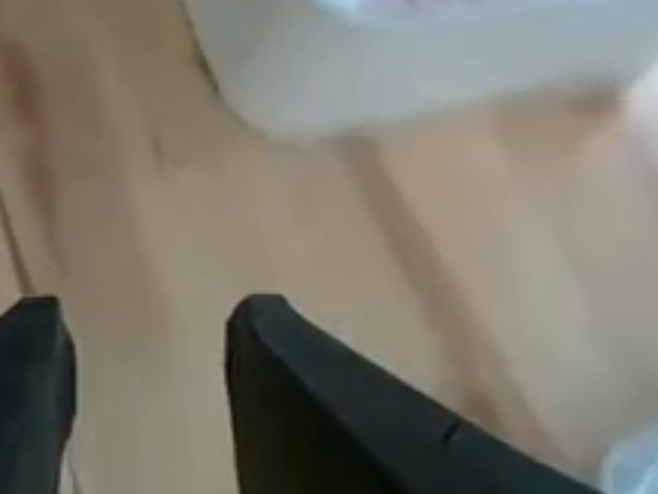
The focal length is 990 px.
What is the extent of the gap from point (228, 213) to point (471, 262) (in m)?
0.080

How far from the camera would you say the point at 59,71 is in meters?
0.320

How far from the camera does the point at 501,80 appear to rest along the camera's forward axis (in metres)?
0.347

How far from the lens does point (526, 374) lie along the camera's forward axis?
1.084 ft

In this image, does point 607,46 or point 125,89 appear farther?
point 607,46

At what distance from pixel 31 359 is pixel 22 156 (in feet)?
0.762

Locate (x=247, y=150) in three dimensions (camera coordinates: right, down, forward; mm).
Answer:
(-28, -32, 331)

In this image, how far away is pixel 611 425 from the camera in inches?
13.09

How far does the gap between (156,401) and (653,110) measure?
0.221m

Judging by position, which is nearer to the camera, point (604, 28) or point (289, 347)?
point (289, 347)

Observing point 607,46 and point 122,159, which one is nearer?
point 122,159

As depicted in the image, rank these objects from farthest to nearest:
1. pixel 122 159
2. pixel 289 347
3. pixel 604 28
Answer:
pixel 604 28 → pixel 122 159 → pixel 289 347

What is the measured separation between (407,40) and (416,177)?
0.070m

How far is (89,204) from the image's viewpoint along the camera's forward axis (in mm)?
303

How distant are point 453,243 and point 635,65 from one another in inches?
3.98

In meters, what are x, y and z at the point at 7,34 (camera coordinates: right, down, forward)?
(-0.108, -0.072, 0.319)

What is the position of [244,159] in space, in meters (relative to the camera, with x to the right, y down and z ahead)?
(-0.028, -0.029, 0.329)

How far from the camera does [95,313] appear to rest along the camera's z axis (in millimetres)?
288

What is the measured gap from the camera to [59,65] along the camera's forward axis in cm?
32.1

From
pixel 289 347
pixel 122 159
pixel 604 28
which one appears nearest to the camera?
pixel 289 347

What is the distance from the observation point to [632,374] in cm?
34.4

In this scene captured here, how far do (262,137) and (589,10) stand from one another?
0.344ft

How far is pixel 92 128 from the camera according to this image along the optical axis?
31.5 cm
